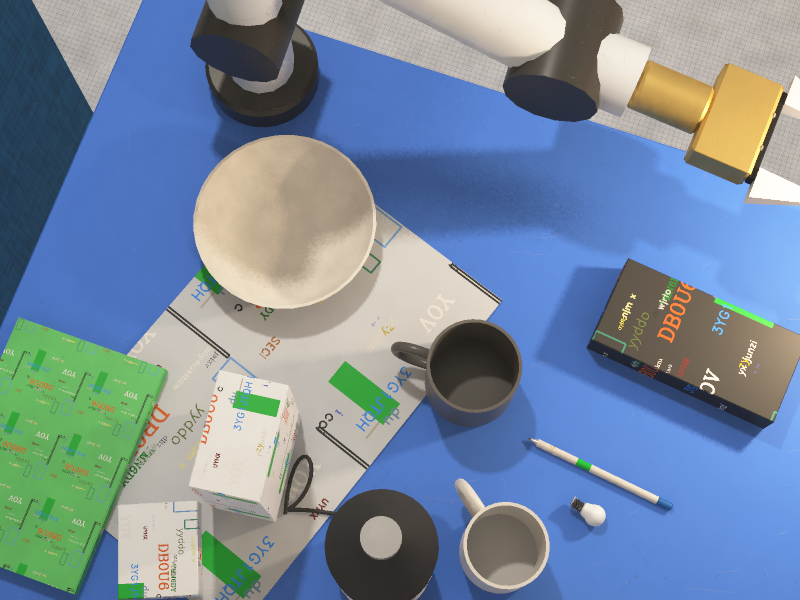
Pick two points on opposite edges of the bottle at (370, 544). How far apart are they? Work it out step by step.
True size ≈ 8.6 cm
Edges: (325, 544), (438, 544)
Size in pixels = 438 - 325 = 113 px
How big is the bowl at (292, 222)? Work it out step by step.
True size ≈ 17.5 cm
Edges: (194, 222), (375, 222)
Size in pixels = 375 - 194 = 181 px
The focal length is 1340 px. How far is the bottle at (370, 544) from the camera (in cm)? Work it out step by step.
Depth = focal length · true size / size in pixels = 1340 · 8.6 / 113 = 102.0 cm
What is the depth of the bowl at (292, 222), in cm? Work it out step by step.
Depth = focal length · true size / size in pixels = 1340 · 17.5 / 181 = 129.6 cm
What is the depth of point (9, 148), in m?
1.686
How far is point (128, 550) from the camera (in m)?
1.229
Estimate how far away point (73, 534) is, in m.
1.246
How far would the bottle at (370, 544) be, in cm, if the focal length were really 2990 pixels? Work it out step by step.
Depth = focal length · true size / size in pixels = 2990 · 8.6 / 113 = 227.6 cm
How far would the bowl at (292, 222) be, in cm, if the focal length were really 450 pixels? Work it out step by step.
Depth = focal length · true size / size in pixels = 450 · 17.5 / 181 = 43.5 cm
